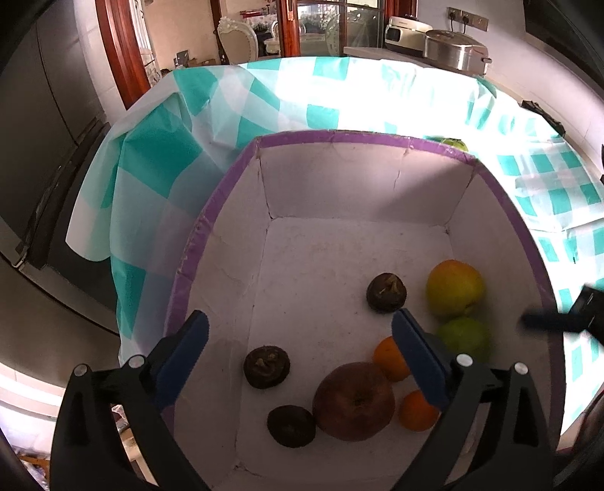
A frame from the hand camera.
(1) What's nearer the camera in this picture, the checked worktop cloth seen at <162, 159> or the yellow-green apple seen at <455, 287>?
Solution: The checked worktop cloth.
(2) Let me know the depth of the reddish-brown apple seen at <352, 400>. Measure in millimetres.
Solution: Approximately 130 mm.
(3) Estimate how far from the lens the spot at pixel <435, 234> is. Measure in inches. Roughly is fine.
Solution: Approximately 10 in.
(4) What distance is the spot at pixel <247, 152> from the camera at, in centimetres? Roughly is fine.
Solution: Approximately 19 cm.
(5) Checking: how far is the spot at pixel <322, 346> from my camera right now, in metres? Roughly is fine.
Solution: Approximately 0.20 m.
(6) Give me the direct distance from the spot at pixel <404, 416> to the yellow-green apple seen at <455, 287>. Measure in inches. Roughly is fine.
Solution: Approximately 5 in.
